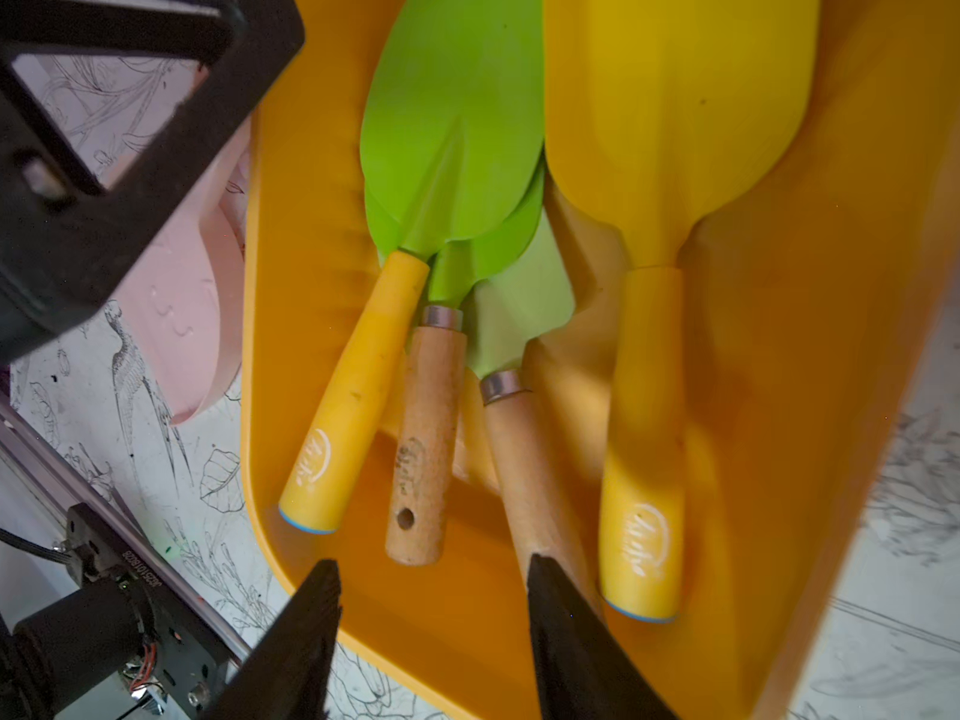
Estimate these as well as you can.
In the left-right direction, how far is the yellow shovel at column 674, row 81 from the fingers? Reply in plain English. I need to move sideways to line up with the yellow shovel at column 674, row 81, and the move is 6.9 cm right.
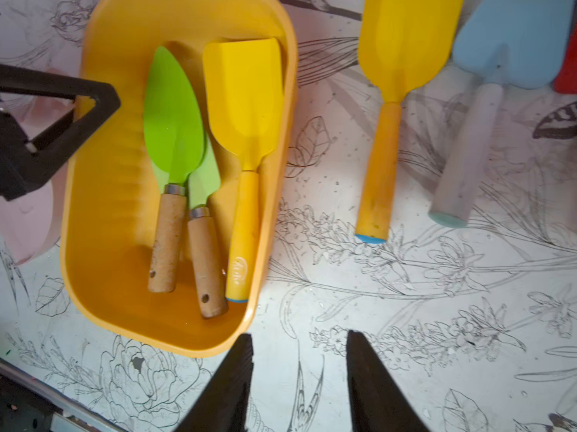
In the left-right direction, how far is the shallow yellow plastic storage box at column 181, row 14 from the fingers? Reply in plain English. I need to move sideways to line up with the shallow yellow plastic storage box at column 181, row 14, and the move is 9.6 cm left.
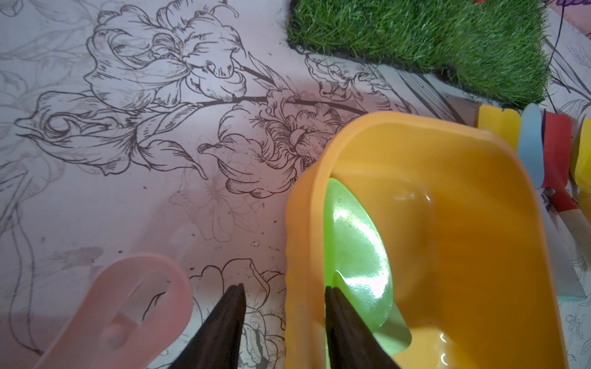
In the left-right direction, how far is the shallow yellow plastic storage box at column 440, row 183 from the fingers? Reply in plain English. I need to move sideways to line up with the shallow yellow plastic storage box at column 440, row 183, and the move is 11.1 cm right.
